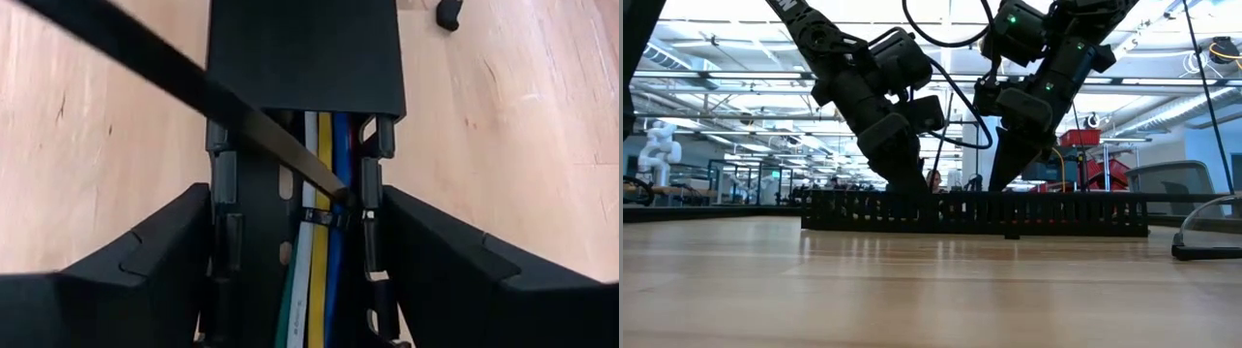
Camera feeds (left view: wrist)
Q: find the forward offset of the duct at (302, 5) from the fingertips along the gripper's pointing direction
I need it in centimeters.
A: 0.7cm
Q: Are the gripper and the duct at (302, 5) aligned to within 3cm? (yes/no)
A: no
